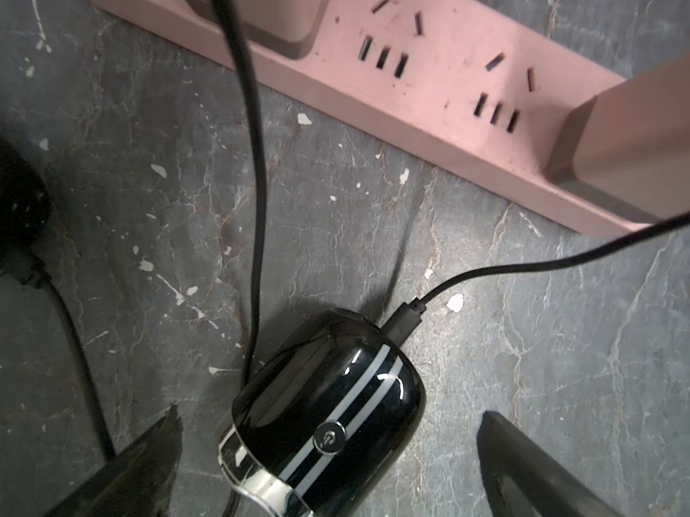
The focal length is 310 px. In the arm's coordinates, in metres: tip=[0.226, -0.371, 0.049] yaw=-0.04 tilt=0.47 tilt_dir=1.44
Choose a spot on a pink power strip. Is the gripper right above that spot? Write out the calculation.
Pink power strip: pixel (469, 94)
Spot straight below the gripper: (329, 432)
Offset right in the picture: about 0.047 m
Offset up in the picture: about 0.102 m
Picture right, in the arm's axes = (cos(yaw), sin(yaw)) = (cos(-0.04), sin(-0.04)) = (0.999, -0.040)
Picture up, in the arm's axes = (-sin(yaw), cos(yaw)) = (0.040, 0.999)
Move = offset right * picture right + offset up * picture up = 0.047 * (0.999, -0.040) + 0.102 * (0.040, 0.999) = (0.051, 0.100) m
Target = tip + move = (0.226, -0.371) + (0.051, 0.100) = (0.277, -0.271) m
Length of the move = sqrt(0.051^2 + 0.100^2) = 0.112 m
Lined up (within 0.02 m)? 0.112 >= 0.02, so no
